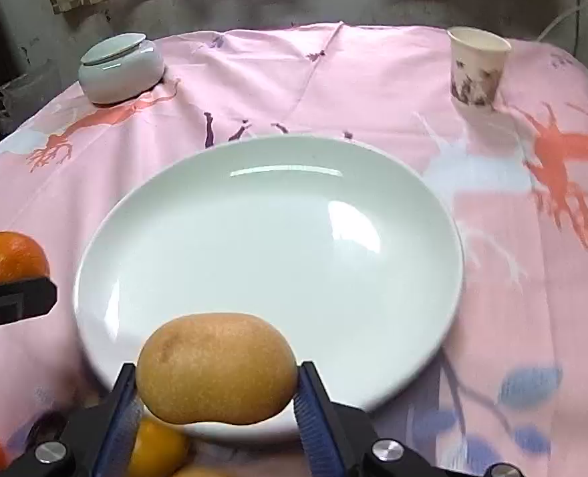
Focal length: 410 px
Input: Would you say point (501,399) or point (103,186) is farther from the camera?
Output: The more distant is point (103,186).
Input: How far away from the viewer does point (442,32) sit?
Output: It's 60.1 cm away.
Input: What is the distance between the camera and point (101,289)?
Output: That's 26.2 cm.
